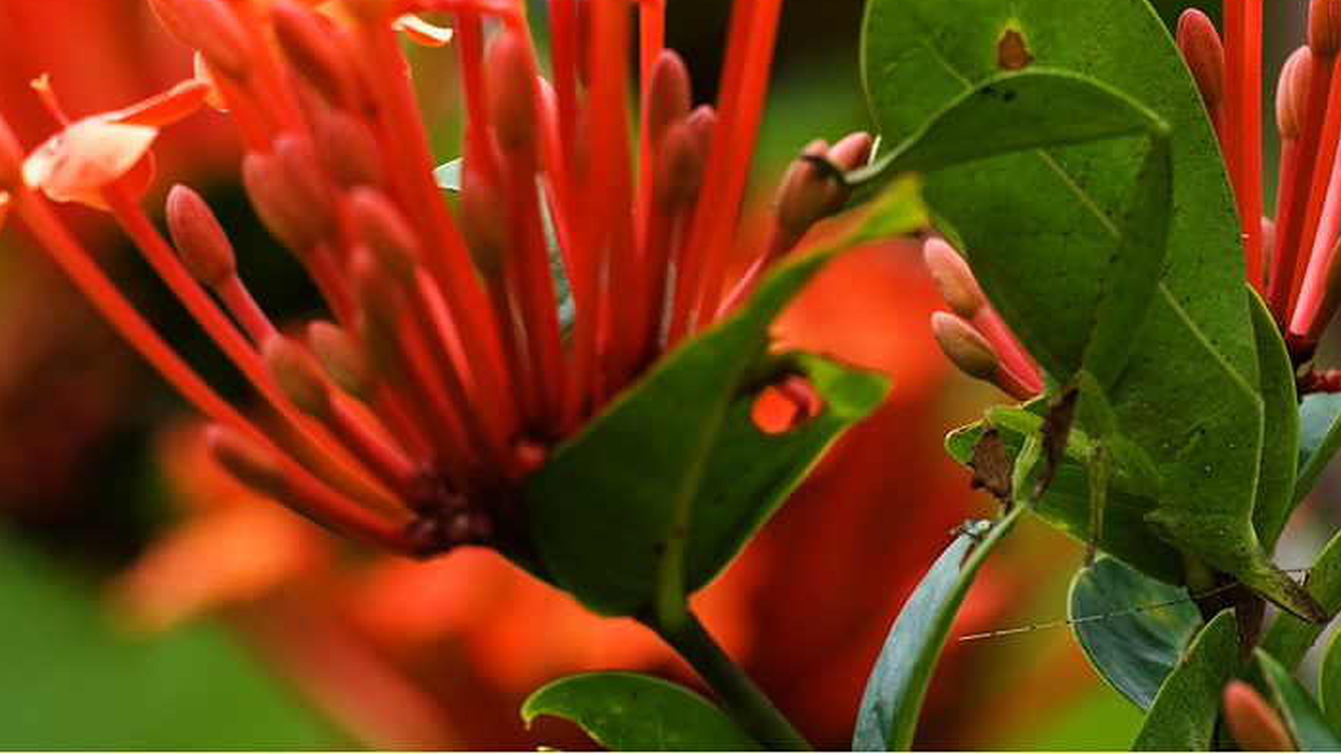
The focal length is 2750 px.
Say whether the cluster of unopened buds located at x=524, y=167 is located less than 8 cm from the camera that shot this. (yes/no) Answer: no
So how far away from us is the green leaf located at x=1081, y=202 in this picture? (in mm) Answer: 163 mm or so.
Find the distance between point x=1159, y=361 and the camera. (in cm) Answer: Maybe 16.7 cm.
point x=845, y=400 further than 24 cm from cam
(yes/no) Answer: no
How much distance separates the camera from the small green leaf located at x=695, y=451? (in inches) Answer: The small green leaf located at x=695, y=451 sits about 6.3 in away.
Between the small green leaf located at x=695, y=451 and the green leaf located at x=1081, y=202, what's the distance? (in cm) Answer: Approximately 2.7 cm.
